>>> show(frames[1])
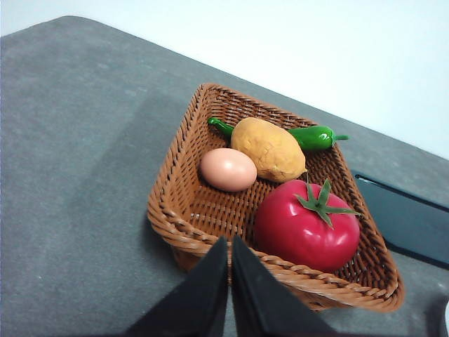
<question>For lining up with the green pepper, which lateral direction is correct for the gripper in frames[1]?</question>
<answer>Right.</answer>
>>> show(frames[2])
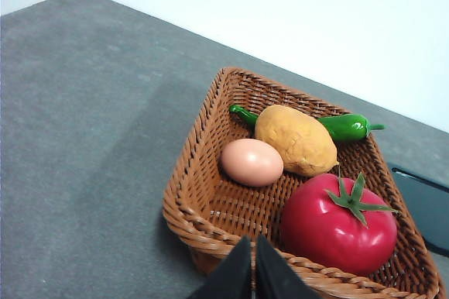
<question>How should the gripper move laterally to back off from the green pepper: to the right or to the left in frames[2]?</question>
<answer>Left.</answer>
